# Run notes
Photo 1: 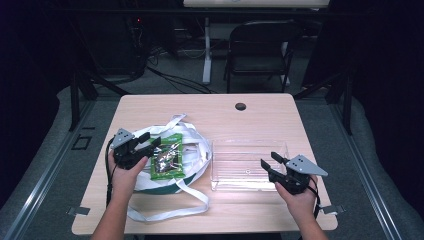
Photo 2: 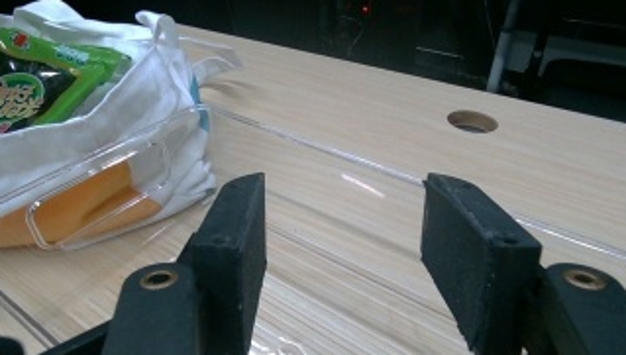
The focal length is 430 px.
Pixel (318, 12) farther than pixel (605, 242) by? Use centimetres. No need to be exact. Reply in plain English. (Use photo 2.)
Relative to pixel (605, 242), pixel (318, 12) is further back by 155 centimetres.
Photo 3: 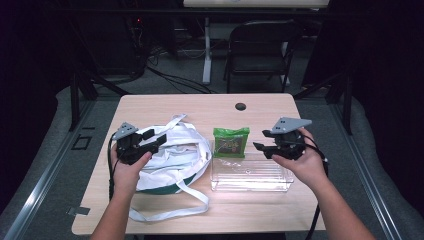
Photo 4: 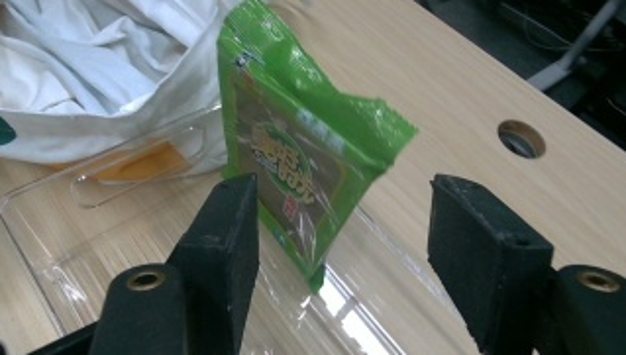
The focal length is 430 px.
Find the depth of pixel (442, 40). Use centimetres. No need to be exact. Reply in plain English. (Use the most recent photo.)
Pixel (442, 40) lies at roughly 49 centimetres from the camera.
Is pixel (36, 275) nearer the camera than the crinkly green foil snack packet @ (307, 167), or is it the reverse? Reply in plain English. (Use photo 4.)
Of the crinkly green foil snack packet @ (307, 167) and pixel (36, 275), the one nearer the lens is the crinkly green foil snack packet @ (307, 167).
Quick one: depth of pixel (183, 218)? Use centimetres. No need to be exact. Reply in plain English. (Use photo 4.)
The z-distance from the camera to pixel (183, 218) is 30 centimetres.
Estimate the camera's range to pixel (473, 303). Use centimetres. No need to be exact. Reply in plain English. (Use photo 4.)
As far as I can tell, pixel (473, 303) is 8 centimetres from the camera.
